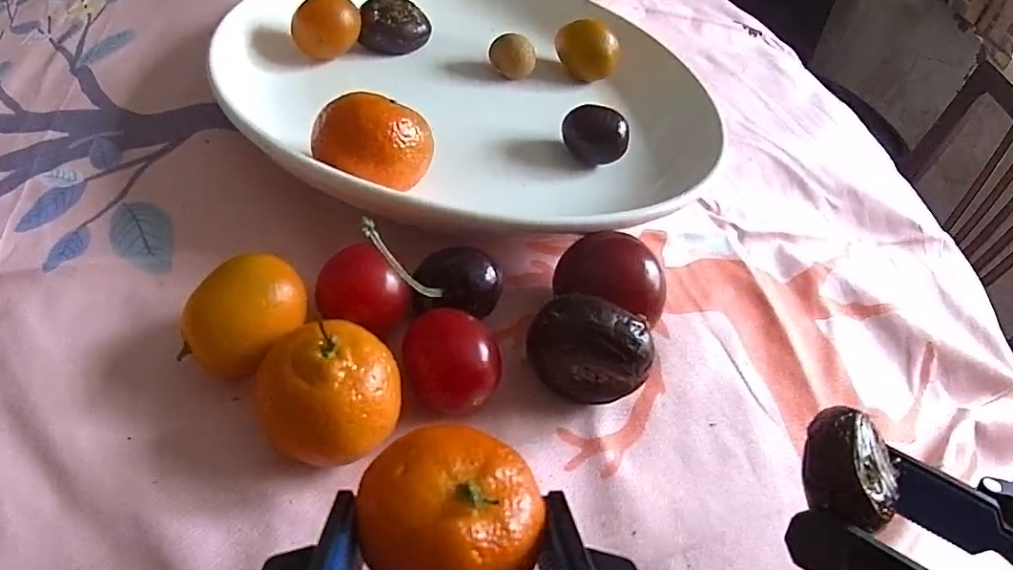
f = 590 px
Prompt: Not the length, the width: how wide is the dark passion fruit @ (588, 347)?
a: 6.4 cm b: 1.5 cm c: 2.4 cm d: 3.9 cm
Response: d

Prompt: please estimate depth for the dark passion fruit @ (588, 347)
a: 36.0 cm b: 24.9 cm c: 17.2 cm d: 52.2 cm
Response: c

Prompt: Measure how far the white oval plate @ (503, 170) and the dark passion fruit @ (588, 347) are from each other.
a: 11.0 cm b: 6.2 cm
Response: a

